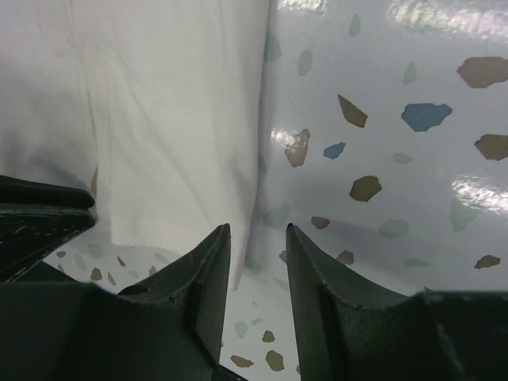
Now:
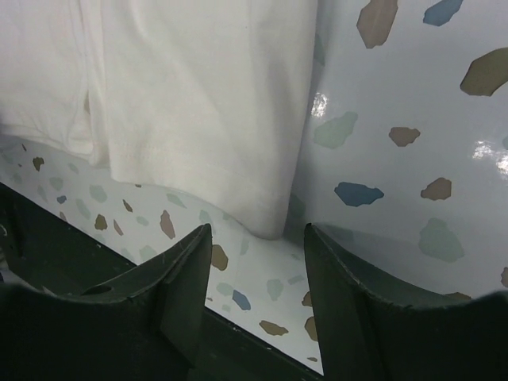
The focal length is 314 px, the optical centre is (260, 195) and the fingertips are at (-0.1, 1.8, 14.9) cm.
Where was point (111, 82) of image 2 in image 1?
[115, 173]
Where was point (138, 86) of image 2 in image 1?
[135, 175]
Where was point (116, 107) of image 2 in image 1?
[117, 190]
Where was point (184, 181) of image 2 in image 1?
[170, 243]
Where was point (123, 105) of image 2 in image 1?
[123, 188]
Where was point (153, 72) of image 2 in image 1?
[146, 165]
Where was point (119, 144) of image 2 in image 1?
[119, 217]
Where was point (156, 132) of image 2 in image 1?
[149, 208]
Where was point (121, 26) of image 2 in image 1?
[123, 135]
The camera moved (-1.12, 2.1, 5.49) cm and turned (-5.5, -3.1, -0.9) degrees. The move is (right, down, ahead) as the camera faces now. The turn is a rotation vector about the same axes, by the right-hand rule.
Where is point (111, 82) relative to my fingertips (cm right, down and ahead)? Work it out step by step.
In image 1: (115, 173)
Lens distortion: small
With the camera's turn undone = (115, 173) rotated by (5.5, 3.1, 0.9) degrees = (134, 141)
Parallax in y = 141 - 82 = 59 px
Pixels from centre = 141 - 195 = -54 px
Depth = (focal length * move down - pixels from centre * move ahead) / parallax = (314 * 2.1 - (-54) * 5.49) / 59 = (659.4 - (-296.46)) / 59 = 955.86 / 59 = 16.2 cm
Right of the camera = (x - centre x) * depth / focal length = (111 - 260) * 16.2 / 314 = -7.7 cm
Down from the camera = (y - centre y) * depth / focal length = (82 - 195) * 16.2 / 314 = -5.8 cm
Offset = (right, down, depth) - fingertips = (-7.7, -5.8, 16.2) - (-0.1, 1.8, 14.9) = (-7.6, -7.6, 1.3) cm
If I closed now, would that point be between the fingertips? no
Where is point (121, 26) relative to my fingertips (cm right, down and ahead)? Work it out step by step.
In image 1: (123, 135)
Lens distortion: small
With the camera's turn undone = (123, 135) rotated by (5.5, 3.1, 0.9) degrees = (141, 103)
Parallax in y = 103 - 26 = 77 px
Pixels from centre = 103 - 195 = -92 px
Depth = (focal length * move down - pixels from centre * move ahead) / parallax = (314 * 2.1 - (-92) * 5.49) / 77 = (659.4 - (-505.08)) / 77 = 1164.48 / 77 = 15.1 cm
Right of the camera ≈ -6.8 cm
Down from the camera ≈ -8.3 cm
Offset = (right, down, depth) - fingertips = (-6.8, -8.3, 15.1) - (-0.1, 1.8, 14.9) = (-6.7, -10.1, 0.2) cm
If I closed now, would that point be between the fingertips? no
